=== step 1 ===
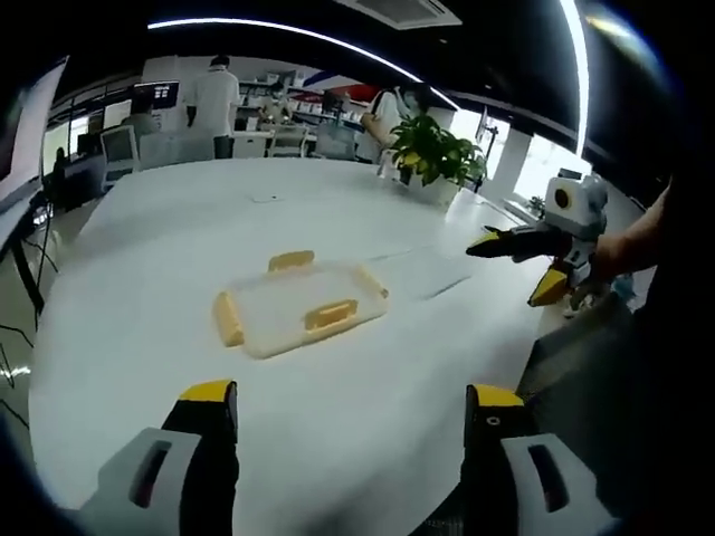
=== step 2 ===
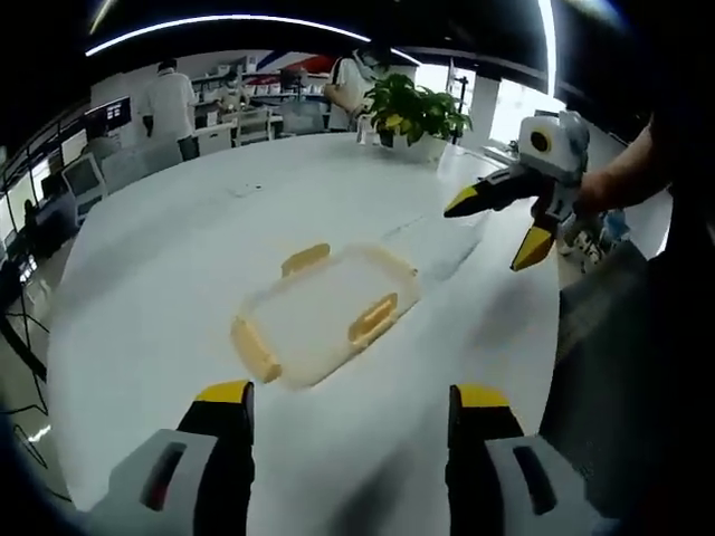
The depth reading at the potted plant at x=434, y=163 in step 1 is 73.0cm.
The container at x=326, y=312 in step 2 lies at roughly 22.7cm from the camera.
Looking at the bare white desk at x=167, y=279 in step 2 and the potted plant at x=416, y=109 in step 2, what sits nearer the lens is the bare white desk.
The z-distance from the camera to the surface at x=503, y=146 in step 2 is 376.1cm.
